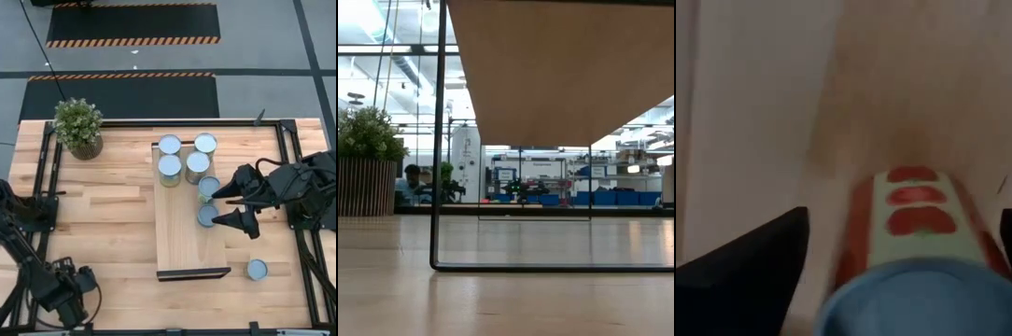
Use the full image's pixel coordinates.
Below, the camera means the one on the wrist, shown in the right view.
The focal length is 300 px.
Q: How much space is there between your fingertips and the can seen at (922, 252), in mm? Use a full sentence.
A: Distance from the claw tips to the can seen at (922, 252) is estimated at 33 mm.
